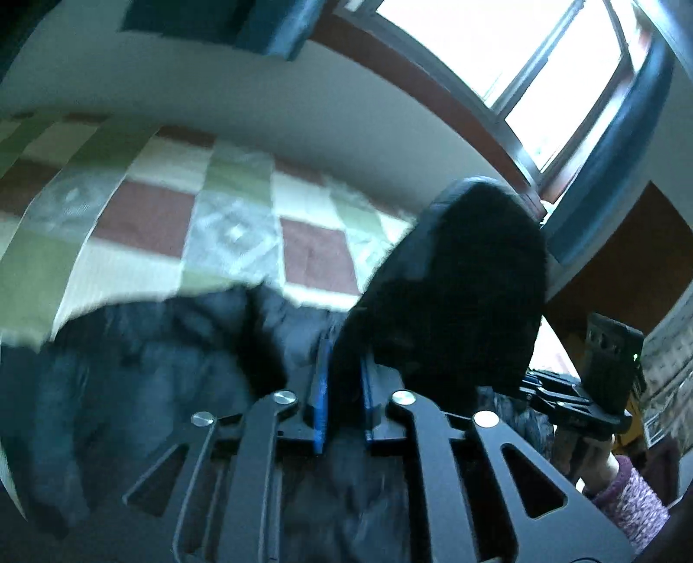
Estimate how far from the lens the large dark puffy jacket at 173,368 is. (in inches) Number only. 4.7
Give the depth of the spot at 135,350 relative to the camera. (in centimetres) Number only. 10.9
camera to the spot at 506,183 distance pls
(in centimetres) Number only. 72.8
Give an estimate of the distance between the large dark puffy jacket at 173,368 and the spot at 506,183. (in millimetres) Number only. 947
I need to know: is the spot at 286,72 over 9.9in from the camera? yes
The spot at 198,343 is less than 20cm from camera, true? yes
